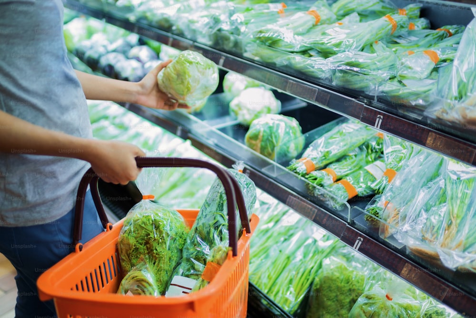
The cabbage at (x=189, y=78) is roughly 0.15 m across.
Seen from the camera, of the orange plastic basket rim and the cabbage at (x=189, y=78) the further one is the cabbage.
